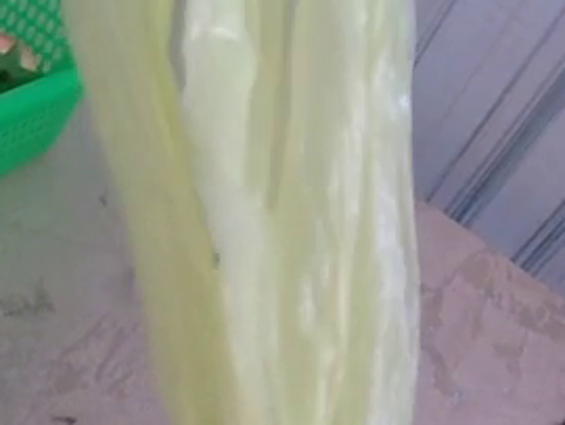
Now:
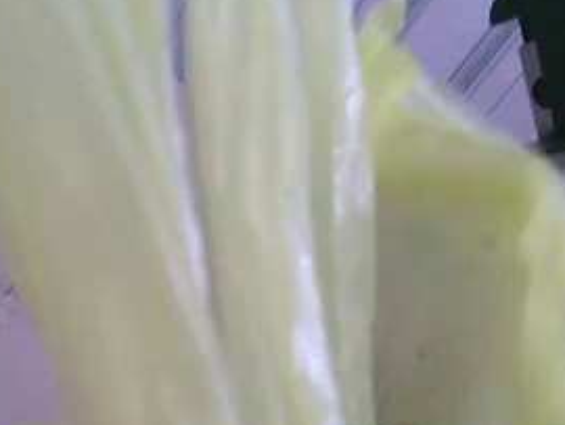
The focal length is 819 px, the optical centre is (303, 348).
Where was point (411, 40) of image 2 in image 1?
out of view
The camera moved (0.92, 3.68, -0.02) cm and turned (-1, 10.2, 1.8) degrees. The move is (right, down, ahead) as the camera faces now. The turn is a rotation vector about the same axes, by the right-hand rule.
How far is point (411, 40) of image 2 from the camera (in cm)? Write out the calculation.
In image 1: out of view, so can't triangulate
Depth ≈ 65.7 cm
